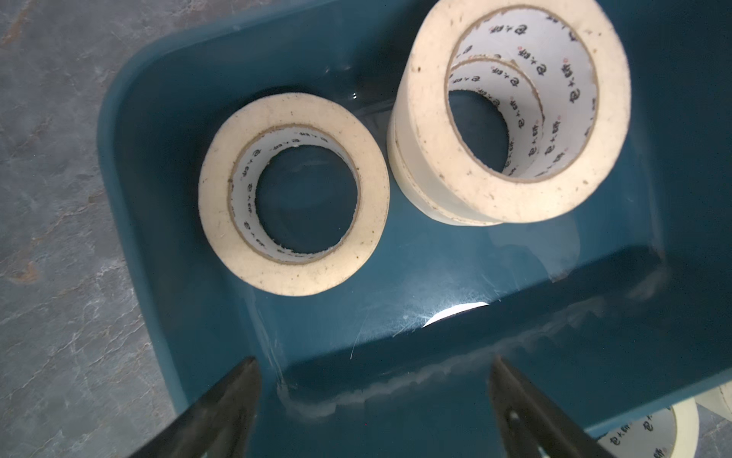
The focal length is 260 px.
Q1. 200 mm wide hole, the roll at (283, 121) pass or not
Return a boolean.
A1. true

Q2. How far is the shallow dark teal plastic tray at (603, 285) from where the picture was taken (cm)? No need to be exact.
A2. 21

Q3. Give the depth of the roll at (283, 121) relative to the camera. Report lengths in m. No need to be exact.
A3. 0.16

